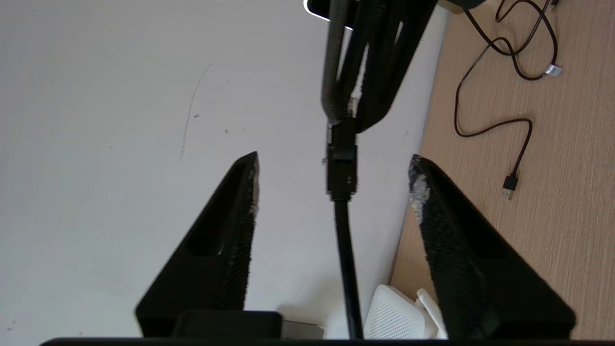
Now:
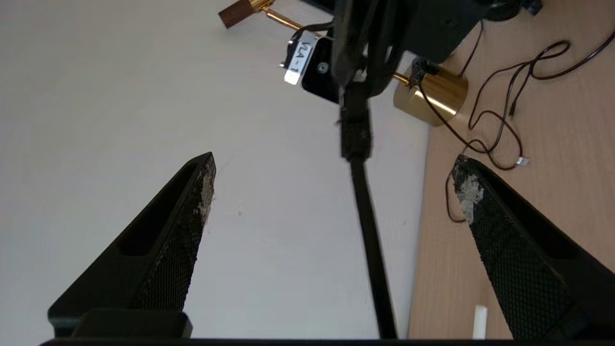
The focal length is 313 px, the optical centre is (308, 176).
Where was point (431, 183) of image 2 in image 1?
[441, 87]
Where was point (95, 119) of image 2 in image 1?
[37, 23]
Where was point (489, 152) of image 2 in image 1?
[515, 54]
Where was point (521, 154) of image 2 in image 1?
[553, 61]
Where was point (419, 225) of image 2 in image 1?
[422, 135]
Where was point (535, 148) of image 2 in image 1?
[573, 53]
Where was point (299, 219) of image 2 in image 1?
[291, 135]
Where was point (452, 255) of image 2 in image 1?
[453, 172]
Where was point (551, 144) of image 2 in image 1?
[597, 50]
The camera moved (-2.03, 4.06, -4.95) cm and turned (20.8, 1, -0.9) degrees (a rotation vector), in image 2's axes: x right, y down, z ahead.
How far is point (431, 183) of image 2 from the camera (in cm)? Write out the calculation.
Match in image 1: (441, 87)
Lens distortion: small
With the camera's turn undone = (441, 87) rotated by (-20.8, -1, 0.9) degrees = (431, 205)
Disparity in y = 205 - 183 = 22 px
Pixels from centre = 205 - 176 = 29 px
Depth = (focal length × move down - pixels from centre × move ahead) / disparity = (313 × 4.06 - 29 × (-4.95)) / 22 = (1270.78 - (-143.55)) / 22 = 1414.33 / 22 = 64.3 cm
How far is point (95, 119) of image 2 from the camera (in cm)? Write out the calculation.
Match in image 1: (37, 23)
Lens distortion: small
With the camera's turn undone = (37, 23) rotated by (-20.8, -1, 0.9) degrees = (57, 142)
Disparity in x = 57 - 95 = -38 px
Pixels from centre = 57 - 308 = -251 px
Depth = (focal length × move right - pixels from centre × move ahead) / disparity = (313 × (-2.03) - (-251) × (-4.95)) / (-38) = (-635.39 - 1242.45) / (-38) = -1877.84 / (-38) = 49.4 cm
